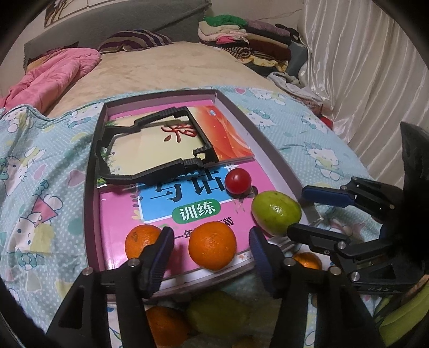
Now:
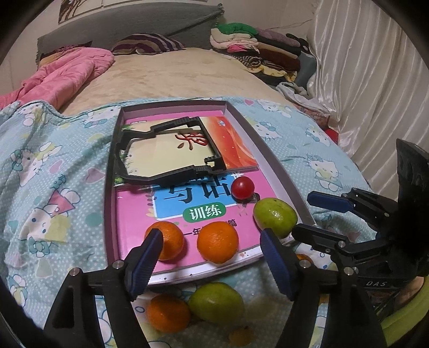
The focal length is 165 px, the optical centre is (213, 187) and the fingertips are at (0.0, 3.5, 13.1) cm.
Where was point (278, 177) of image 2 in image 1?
[277, 167]
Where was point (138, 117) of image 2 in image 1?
[122, 111]
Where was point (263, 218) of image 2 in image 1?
[263, 214]
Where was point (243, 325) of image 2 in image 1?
[246, 334]
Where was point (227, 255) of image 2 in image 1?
[225, 259]
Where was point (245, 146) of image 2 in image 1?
[238, 135]
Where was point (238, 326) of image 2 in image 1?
[242, 336]
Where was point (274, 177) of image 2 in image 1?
[272, 167]
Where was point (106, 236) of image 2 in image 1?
[87, 244]
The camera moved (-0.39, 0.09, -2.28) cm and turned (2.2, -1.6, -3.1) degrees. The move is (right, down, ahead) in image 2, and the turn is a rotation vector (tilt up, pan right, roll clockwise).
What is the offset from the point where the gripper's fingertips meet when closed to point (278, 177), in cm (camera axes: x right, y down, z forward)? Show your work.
In image 1: (277, 167)
Lens distortion: small
Without the rotation = (277, 167) rotated by (-2.2, 1.6, 3.1) degrees = (283, 177)
Shift in x = 283 - 278 = 5 px, too small to triangulate
Depth ≈ 22.8 cm
Right of the camera ≈ 9.7 cm
Down from the camera ≈ -1.5 cm
From the fingertips = (right, down, depth) - fingertips = (9.7, -1.5, 22.8) - (0.0, 3.5, 13.1) = (9.7, -5.0, 9.7) cm
If I closed now, would that point be between the fingertips? no
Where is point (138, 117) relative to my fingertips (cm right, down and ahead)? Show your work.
In image 1: (122, 111)
Lens distortion: too large to triangulate
Depth ≈ 27.8 cm
Right of the camera ≈ -14.7 cm
Down from the camera ≈ -13.8 cm
From the fingertips = (right, down, depth) - fingertips = (-14.7, -13.8, 27.8) - (0.0, 3.5, 13.1) = (-14.7, -17.3, 14.7) cm
If I closed now, would that point be between the fingertips? no
